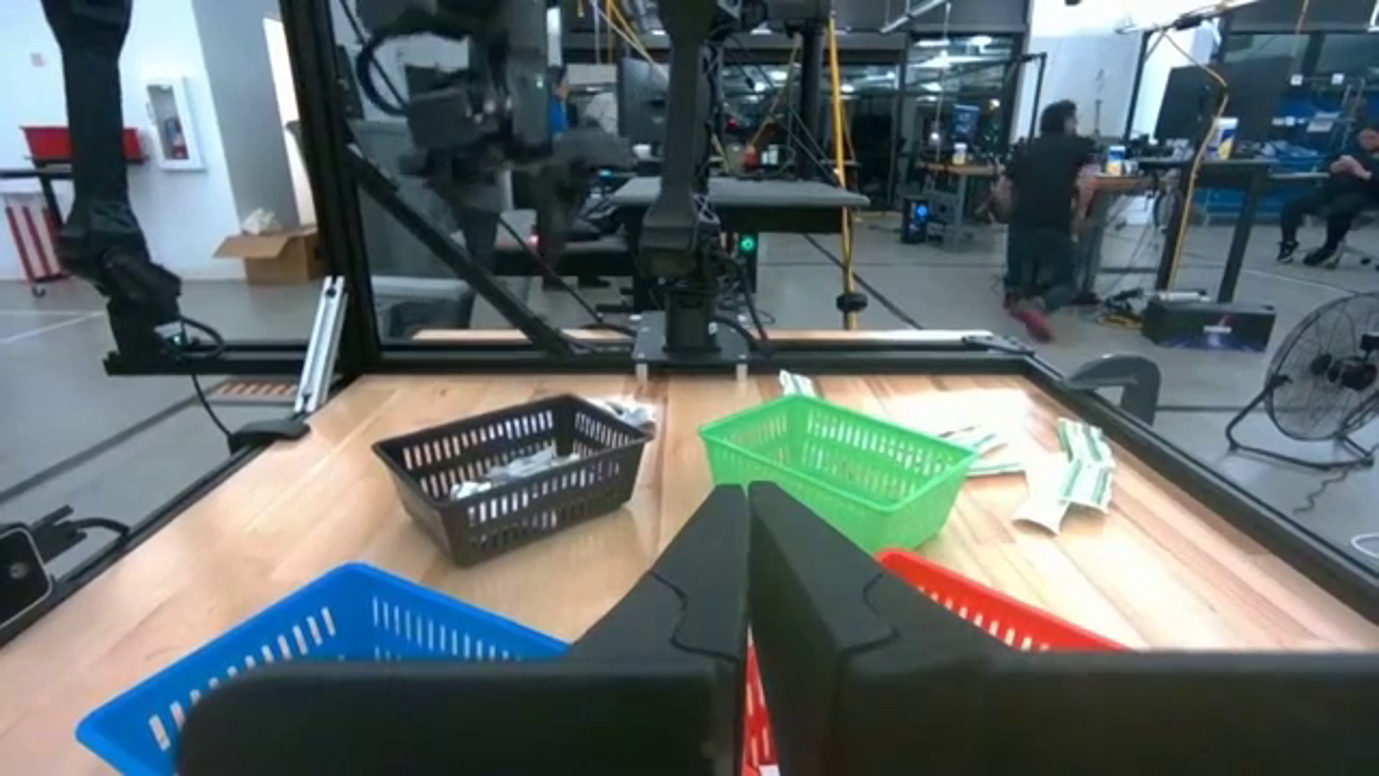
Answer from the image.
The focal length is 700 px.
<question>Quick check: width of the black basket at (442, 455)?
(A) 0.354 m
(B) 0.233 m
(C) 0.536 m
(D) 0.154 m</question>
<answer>D</answer>
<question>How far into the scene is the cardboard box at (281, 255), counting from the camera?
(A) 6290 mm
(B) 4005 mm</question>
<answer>B</answer>
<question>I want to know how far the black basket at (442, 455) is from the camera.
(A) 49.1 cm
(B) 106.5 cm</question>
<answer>A</answer>
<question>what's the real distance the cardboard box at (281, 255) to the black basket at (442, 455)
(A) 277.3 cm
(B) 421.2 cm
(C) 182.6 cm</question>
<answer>B</answer>
